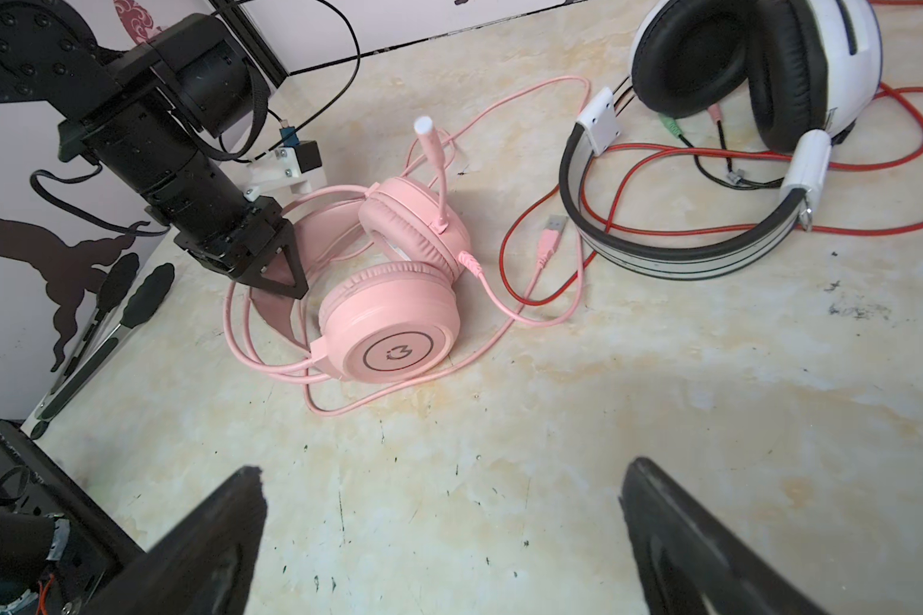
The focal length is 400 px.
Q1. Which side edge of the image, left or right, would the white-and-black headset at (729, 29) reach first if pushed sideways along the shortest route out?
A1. right

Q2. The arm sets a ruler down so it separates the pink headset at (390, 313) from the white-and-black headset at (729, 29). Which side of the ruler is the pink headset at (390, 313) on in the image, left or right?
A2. left

